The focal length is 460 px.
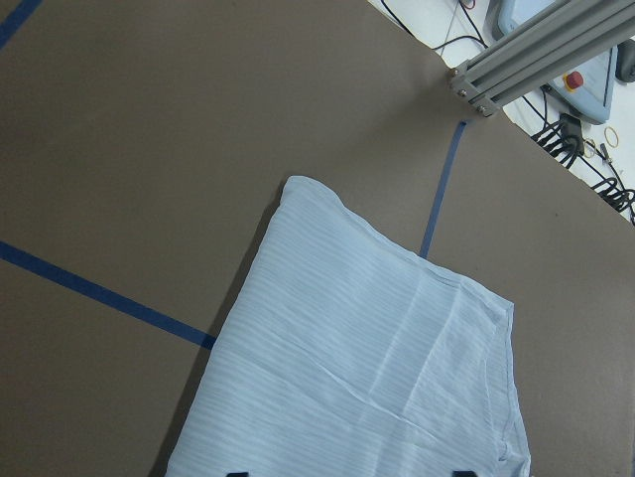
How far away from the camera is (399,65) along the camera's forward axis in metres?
0.52

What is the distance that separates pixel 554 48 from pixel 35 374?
522 mm

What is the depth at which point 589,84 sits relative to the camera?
0.85 meters

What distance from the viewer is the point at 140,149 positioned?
35.6cm

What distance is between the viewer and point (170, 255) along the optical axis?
0.35 meters

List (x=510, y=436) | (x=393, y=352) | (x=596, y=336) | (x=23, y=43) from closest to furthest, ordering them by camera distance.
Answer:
1. (x=23, y=43)
2. (x=393, y=352)
3. (x=510, y=436)
4. (x=596, y=336)

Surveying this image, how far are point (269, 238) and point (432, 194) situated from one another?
0.20 meters

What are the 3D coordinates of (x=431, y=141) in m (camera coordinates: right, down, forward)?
(0.126, -0.111, 0.515)

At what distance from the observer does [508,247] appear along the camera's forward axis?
1.783 feet

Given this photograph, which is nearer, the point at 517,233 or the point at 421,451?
the point at 421,451

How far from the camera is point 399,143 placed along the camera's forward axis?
0.49 metres

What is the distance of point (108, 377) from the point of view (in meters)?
0.31

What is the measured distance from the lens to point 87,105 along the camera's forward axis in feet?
1.13

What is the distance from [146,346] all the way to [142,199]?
109mm

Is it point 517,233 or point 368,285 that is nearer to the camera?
point 368,285

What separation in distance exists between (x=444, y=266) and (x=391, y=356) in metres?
0.12

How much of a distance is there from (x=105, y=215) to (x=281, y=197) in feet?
0.47

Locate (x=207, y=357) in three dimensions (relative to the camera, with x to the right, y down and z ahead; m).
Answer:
(-0.083, 0.088, 0.350)

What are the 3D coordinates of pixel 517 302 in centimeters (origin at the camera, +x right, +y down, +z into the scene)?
(23.0, 7.1, 53.2)

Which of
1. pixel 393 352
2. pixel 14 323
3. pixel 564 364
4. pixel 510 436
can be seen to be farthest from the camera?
pixel 564 364

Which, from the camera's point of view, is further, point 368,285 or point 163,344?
point 368,285

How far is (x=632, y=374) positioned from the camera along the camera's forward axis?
615 millimetres

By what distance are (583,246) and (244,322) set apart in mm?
489
